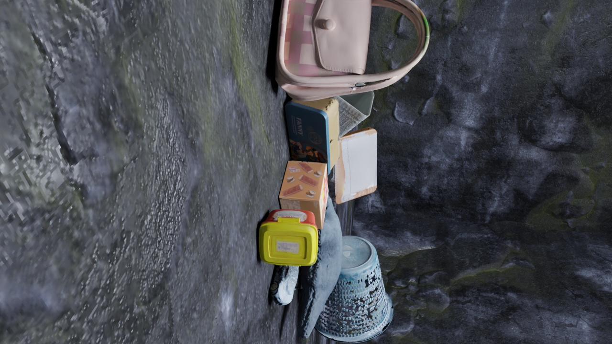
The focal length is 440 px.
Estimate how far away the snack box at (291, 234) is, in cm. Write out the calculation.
Edge pixels: (258, 237), (318, 237)
Real span ≈ 9.6 cm
Span in the image = 318 − 258 = 60 px
Distance = focal length × real span / span in the image = 440 × 9.6 / 60 = 70.4 cm
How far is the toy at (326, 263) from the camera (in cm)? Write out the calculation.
Edge pixels: (330, 198), (300, 343)
Real span ≈ 32.8 cm
Span in the image = √((330 − 300)² + (343 − 198)²) = 148 px
Distance = focal length × real span / span in the image = 440 × 32.8 / 148 = 97.5 cm
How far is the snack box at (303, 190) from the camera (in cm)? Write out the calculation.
Edge pixels: (319, 162), (319, 229)
Real span ≈ 13.0 cm
Span in the image = 229 − 162 = 67 px
Distance = focal length × real span / span in the image = 440 × 13.0 / 67 = 85.4 cm
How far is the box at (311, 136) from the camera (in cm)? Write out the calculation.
Edge pixels: (328, 98), (328, 174)
Real span ≈ 14.5 cm
Span in the image = 174 − 98 = 76 px
Distance = focal length × real span / span in the image = 440 × 14.5 / 76 = 83.9 cm
